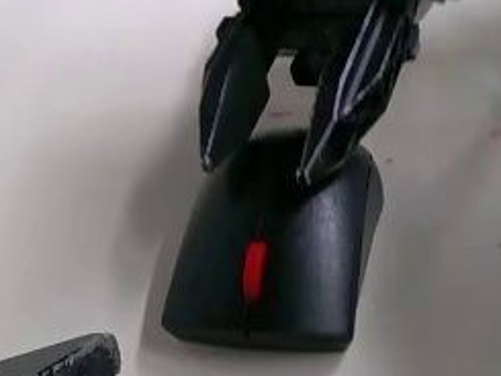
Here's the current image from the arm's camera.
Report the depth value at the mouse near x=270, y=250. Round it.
24 cm
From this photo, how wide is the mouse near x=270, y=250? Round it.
6 cm
